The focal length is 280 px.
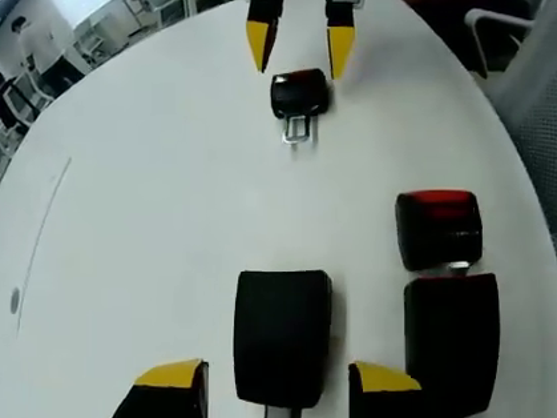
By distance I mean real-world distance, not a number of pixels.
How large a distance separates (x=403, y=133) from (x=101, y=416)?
0.344 meters

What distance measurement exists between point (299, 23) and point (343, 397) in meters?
0.431

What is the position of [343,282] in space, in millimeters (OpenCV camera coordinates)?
(40, 45, 164)

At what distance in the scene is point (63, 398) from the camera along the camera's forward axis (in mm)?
166

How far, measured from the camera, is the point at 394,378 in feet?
0.263

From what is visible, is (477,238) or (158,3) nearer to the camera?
(477,238)

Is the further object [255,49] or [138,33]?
[138,33]

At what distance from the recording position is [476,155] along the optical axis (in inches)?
7.03

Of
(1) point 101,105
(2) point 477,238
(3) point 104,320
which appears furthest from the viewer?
(1) point 101,105

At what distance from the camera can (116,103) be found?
1.255 ft

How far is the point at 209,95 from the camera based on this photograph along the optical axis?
0.980 ft

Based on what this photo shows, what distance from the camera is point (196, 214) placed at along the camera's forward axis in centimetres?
22.0

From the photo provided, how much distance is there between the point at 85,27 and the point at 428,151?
15.073ft

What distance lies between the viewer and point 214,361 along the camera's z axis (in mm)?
160

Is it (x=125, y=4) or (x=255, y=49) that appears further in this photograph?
(x=125, y=4)

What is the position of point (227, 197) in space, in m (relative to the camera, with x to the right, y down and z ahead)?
(-0.040, -0.009, 0.219)

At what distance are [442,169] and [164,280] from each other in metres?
0.225

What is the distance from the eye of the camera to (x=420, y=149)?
7.64 inches

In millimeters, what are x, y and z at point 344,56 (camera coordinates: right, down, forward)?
(54, -125, 203)

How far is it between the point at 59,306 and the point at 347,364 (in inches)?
11.14

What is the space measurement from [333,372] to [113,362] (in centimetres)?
17.2

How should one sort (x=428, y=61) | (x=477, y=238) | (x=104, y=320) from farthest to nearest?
(x=428, y=61), (x=104, y=320), (x=477, y=238)

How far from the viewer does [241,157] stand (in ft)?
0.773
